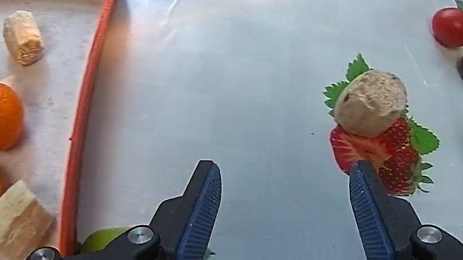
Is the beige chunk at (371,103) less broad than 0.02 m?
Options: No | Yes
-> No
Which way should someone move the beige chunk so it appears centred left-to-right in the photo, with the camera unchanged?
Options: right | left
-> left
